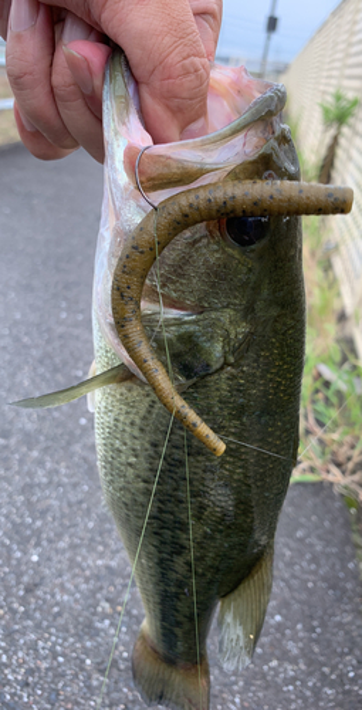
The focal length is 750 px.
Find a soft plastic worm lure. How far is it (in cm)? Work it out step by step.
Pixel: (178, 223)
Endpoints: (132, 357), (260, 181)
Apparent size = √((260 − 132)² + (357 − 181)²) = 218 px
Actual size ≈ 6.2 cm
Distance from the camera = focal length × actual size / apparent size = 750 × 6.2 / 218 = 21.3 cm
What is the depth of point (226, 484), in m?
0.297
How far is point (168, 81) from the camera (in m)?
0.251
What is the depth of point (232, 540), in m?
0.310
